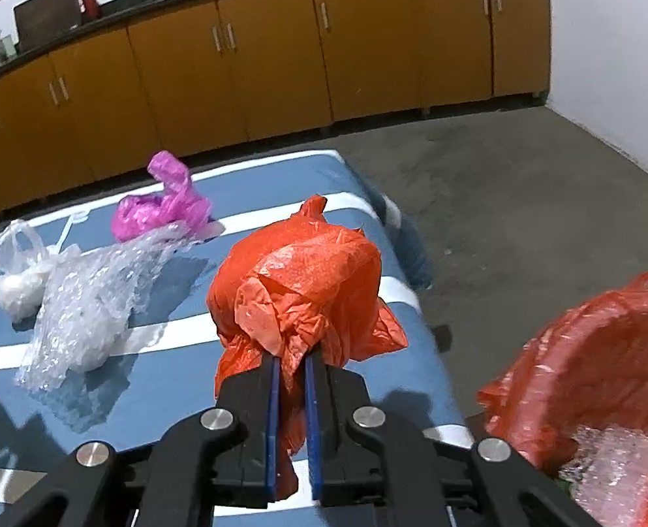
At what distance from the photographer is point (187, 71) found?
4.709 ft

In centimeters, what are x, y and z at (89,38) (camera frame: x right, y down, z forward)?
(-94.3, -90.9, 124.6)

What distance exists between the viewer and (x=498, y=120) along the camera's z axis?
5.631ft

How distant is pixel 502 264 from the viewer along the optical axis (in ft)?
3.355

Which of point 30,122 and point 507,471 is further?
point 30,122

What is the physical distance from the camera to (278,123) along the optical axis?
166.0 centimetres

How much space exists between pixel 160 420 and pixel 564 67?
2.117m

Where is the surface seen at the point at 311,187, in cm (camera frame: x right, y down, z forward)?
(-1.3, -8.2, 43.3)

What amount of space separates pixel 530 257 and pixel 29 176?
6.932 feet

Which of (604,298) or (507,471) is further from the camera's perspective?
(604,298)

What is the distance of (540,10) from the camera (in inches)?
56.80

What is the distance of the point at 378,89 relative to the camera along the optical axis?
1631 mm

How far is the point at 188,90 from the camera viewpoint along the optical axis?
1.489 meters

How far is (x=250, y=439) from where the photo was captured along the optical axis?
7.7 cm

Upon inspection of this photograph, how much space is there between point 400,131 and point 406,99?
15.1 centimetres

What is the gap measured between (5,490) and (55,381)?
0.102m

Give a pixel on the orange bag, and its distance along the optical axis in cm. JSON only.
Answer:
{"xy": [300, 285], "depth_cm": 11.4}

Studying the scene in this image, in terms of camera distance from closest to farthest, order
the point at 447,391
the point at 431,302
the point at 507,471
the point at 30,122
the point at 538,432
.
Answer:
1. the point at 507,471
2. the point at 538,432
3. the point at 447,391
4. the point at 431,302
5. the point at 30,122
